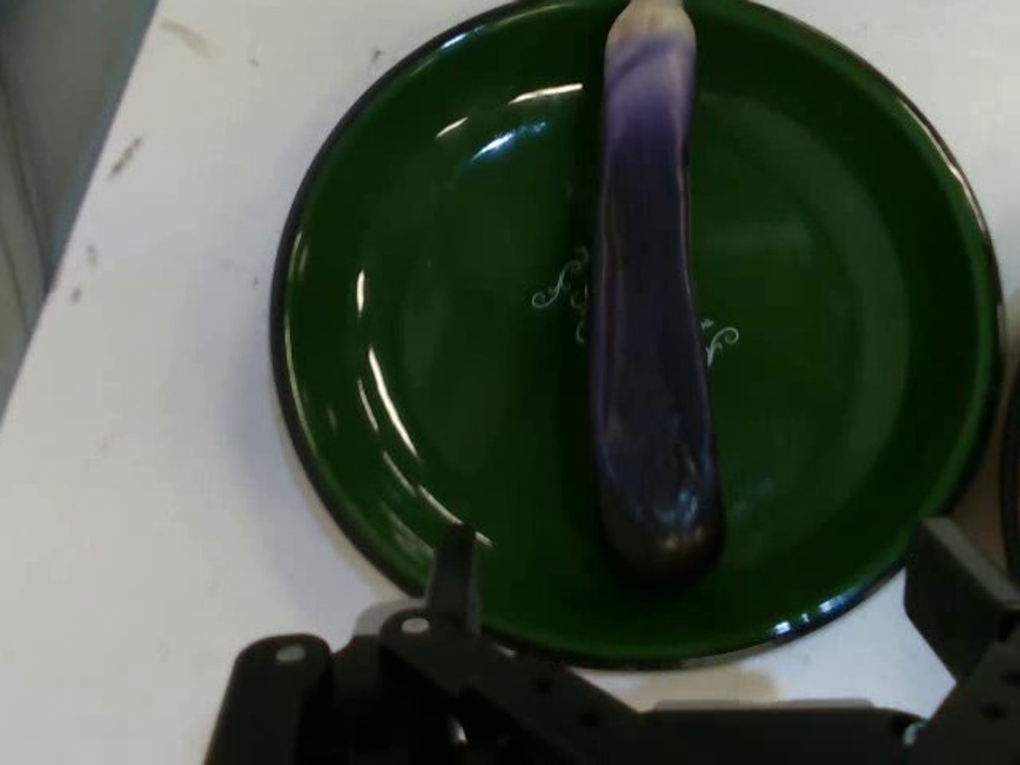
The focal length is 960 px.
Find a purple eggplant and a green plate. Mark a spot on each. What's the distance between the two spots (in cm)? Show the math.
Purple eggplant: at (649, 353), depth: about 29.1 cm
Green plate: at (432, 367), depth: about 32.5 cm
Difference across the image: about 6.8 cm
Depth difference = 32.5 - 29.1 = 3.4 cm
Straight-line distance = sqrt(difference across the image^2 + depth difference^2) = sqrt(6.8^2 + 3.4^2) = 7.6 cm
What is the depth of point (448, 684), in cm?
11.5
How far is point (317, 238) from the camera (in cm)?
31.9
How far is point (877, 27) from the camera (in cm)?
35.7
